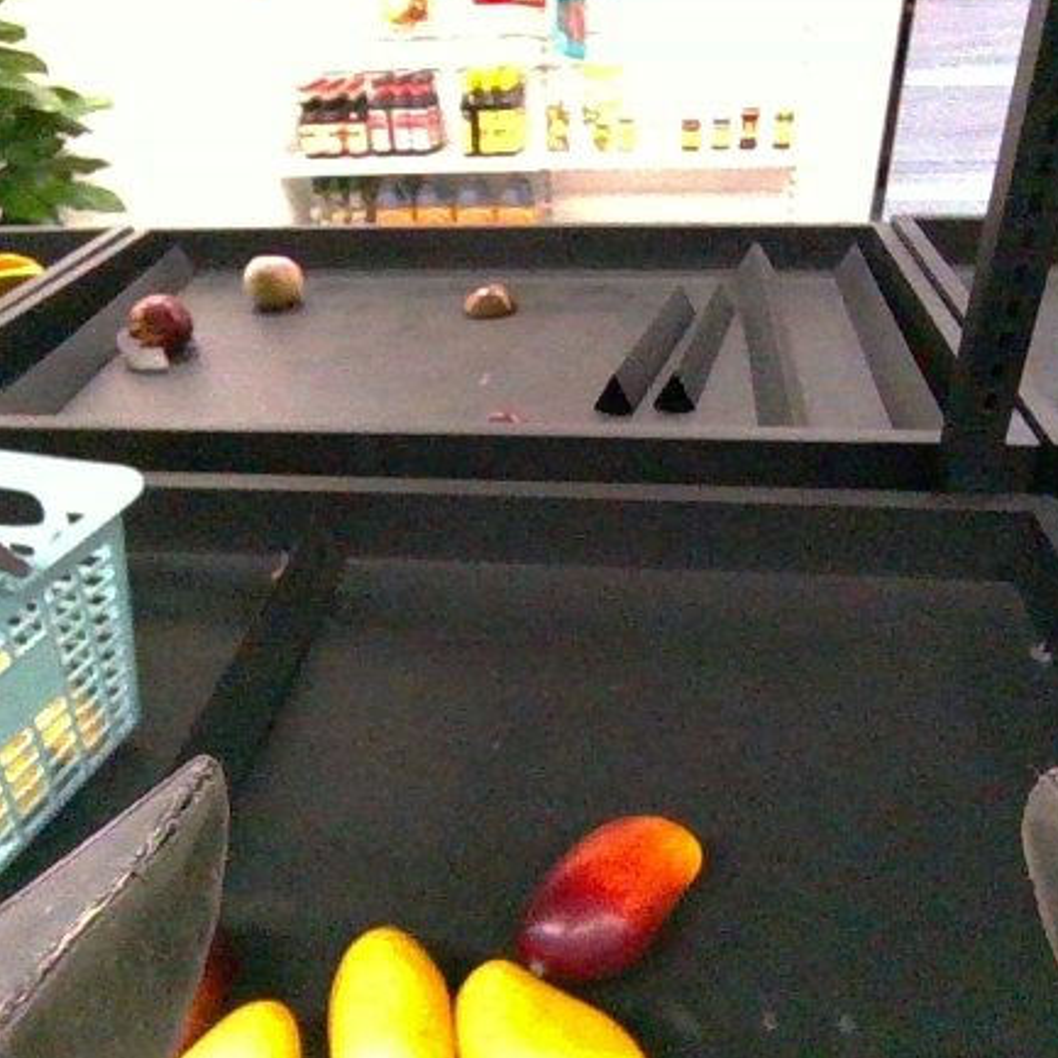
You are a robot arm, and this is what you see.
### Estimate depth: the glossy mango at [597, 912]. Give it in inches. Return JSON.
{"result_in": 20.2}

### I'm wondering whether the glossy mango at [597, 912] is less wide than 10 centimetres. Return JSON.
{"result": true}

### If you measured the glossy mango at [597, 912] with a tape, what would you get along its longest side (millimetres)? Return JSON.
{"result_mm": 109}

